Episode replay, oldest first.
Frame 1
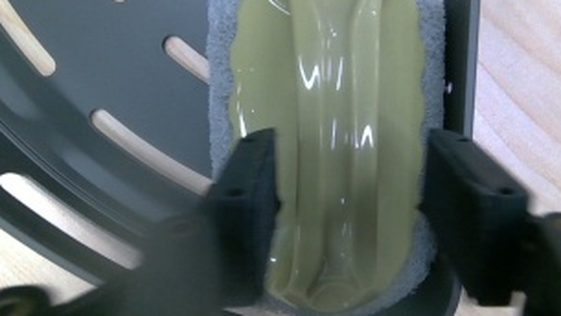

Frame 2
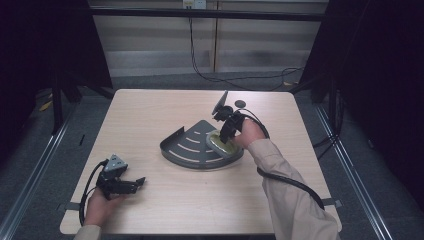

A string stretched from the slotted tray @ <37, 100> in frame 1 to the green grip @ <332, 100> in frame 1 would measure 125 mm.
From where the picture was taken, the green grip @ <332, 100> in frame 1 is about 93 mm away.
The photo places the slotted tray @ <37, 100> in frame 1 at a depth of 160 mm.
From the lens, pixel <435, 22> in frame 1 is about 109 mm away.
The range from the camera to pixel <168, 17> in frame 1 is 153 mm.
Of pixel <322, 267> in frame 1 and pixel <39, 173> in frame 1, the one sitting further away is pixel <39, 173> in frame 1.
